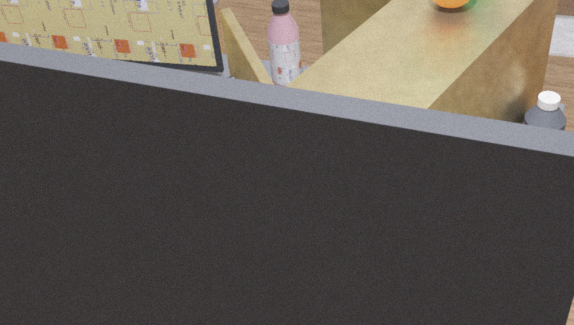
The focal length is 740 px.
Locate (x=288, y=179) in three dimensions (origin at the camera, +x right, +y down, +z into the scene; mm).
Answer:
(1, 10, 464)

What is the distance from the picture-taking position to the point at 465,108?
888 mm

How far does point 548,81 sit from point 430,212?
8.292 ft

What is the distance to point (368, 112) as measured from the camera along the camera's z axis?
41.7 centimetres

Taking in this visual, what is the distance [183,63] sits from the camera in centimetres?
122.4

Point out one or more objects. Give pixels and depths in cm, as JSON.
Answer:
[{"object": "bottle", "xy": [283, 45], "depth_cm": 127.1}]

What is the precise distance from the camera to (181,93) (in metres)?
0.449

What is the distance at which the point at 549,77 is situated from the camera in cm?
279.6

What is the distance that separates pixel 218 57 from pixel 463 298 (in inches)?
31.45

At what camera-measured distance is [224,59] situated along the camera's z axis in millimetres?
1432

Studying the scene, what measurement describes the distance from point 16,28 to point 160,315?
80.5cm

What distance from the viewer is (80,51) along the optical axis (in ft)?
4.136

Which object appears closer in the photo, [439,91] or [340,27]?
[439,91]

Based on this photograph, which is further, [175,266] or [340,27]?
[340,27]

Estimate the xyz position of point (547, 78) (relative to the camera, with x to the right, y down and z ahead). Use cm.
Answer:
(98.7, -31.9, 279.3)

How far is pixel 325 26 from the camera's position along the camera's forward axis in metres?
1.217

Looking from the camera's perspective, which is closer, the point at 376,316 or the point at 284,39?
the point at 376,316

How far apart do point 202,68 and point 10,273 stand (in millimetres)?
608
